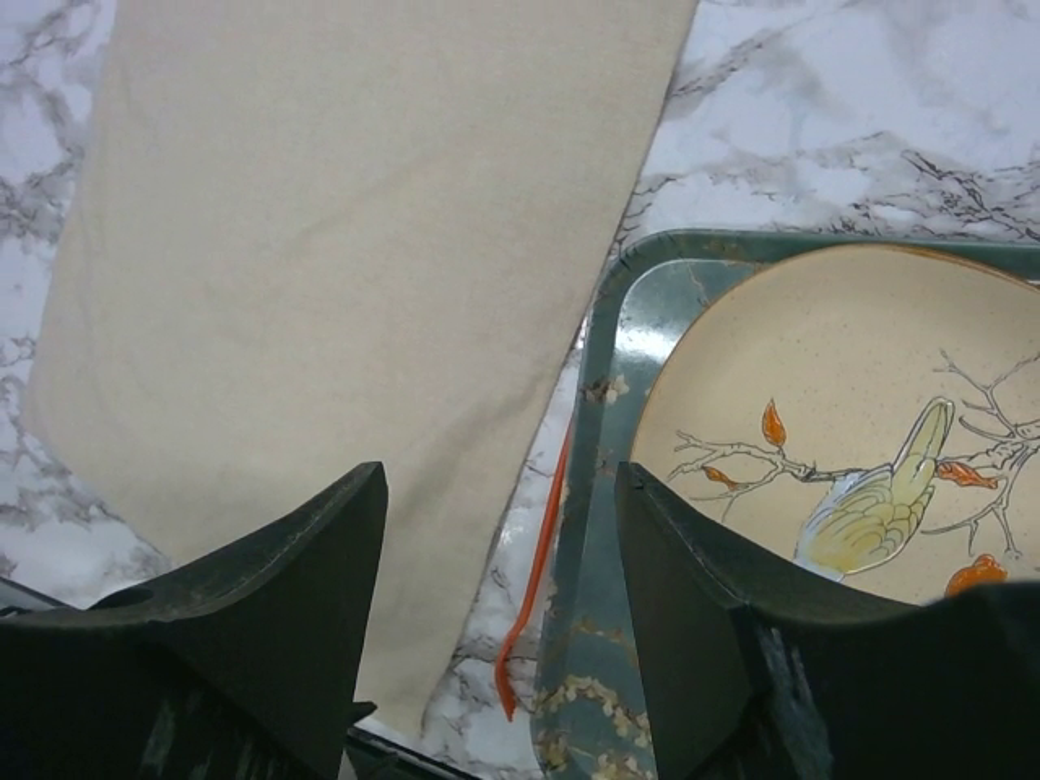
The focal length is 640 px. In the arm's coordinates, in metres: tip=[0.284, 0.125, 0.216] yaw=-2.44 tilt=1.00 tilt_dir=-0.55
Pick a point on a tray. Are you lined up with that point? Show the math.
Tray: at (590, 730)
Where the gripper would land if lowered vertically: (671, 452)
Gap right in the image: about -0.054 m
Gap up in the image: about -0.152 m
Image right, in the arm's axes = (cos(yaw), sin(yaw)) = (cos(-2.44), sin(-2.44)) = (-0.764, -0.645)
Image up, in the arm's axes = (-sin(yaw), cos(yaw)) = (0.645, -0.764)
Move = gap right * image right + gap up * image up = -0.054 * (-0.764, -0.645) + (-0.152) * (0.645, -0.764) = (-0.057, 0.151) m
Target = tip + move = (0.284, 0.125) + (-0.057, 0.151) = (0.227, 0.276) m
Distance to move = sqrt((-0.057)^2 + 0.151^2) = 0.161 m
Lined up (within 0.02 m)? 0.161 >= 0.02, so no
